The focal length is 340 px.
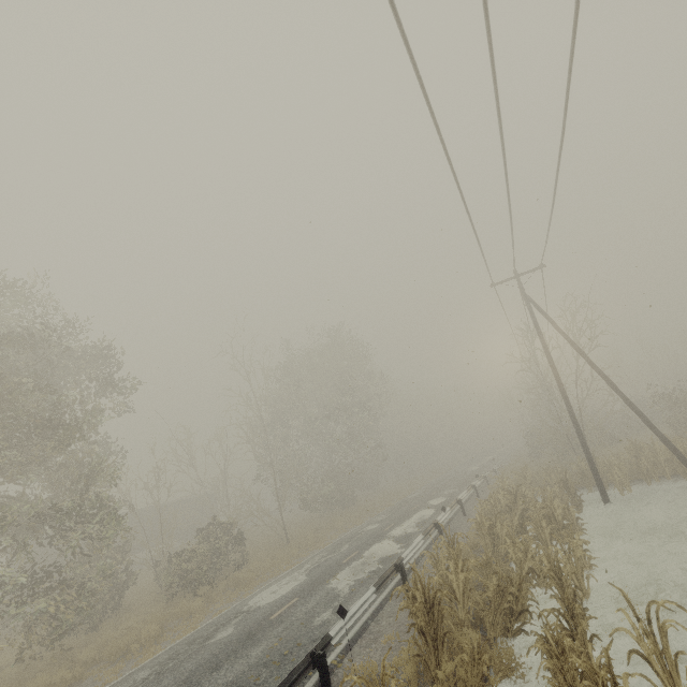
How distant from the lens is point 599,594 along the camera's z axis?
31.1 feet

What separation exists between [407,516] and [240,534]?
1064cm

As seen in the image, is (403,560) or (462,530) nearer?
(403,560)

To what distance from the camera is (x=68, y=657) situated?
1358 cm

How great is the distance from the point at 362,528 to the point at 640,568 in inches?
633

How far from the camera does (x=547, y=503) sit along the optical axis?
13578mm

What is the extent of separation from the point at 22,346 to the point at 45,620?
10.8 metres

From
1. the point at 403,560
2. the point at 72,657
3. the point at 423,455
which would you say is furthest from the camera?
the point at 423,455

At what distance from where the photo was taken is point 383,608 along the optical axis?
10773 millimetres

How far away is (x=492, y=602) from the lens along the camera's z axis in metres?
8.19

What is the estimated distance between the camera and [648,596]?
881 centimetres

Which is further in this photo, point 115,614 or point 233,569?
point 233,569

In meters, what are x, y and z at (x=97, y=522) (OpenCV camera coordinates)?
(-9.54, 6.92, 13.30)

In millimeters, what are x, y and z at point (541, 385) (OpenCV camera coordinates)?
(13549, 2901, 23500)

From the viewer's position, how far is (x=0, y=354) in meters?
12.7

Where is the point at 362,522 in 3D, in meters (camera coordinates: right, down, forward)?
(1.40, 13.33, 25.62)

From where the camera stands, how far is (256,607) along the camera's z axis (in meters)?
13.4

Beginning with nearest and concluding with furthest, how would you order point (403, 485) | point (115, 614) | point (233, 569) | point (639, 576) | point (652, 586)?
point (652, 586), point (639, 576), point (115, 614), point (233, 569), point (403, 485)

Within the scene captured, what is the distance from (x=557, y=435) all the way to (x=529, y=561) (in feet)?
50.8

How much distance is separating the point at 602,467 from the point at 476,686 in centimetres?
1709

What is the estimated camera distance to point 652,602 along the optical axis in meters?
5.64

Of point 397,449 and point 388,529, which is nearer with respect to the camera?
point 388,529
